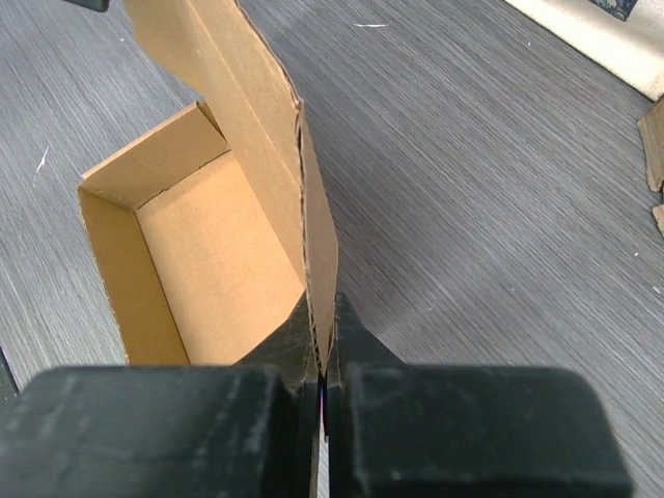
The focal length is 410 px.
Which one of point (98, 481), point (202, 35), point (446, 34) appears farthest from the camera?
point (446, 34)

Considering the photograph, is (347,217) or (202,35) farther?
(347,217)

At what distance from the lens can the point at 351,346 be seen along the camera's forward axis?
91mm

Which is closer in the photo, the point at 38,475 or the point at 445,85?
the point at 38,475

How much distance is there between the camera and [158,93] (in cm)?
33.1

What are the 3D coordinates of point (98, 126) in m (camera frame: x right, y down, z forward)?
(-0.197, -0.103, 0.337)

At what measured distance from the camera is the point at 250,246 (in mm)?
274

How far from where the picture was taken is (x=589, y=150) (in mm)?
247

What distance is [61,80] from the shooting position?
14.12 inches

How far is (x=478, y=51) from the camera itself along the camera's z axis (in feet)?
0.913

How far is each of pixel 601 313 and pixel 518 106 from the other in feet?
0.453

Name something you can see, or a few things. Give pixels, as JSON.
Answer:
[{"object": "lid", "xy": [259, 114]}]

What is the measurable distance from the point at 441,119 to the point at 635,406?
200 mm

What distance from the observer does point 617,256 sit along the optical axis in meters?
0.230

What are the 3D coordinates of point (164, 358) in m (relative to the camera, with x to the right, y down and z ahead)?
(-0.102, 0.066, 0.243)

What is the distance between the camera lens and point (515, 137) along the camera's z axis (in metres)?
0.259

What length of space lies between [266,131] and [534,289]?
18.1 cm

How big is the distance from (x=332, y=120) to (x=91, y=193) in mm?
171
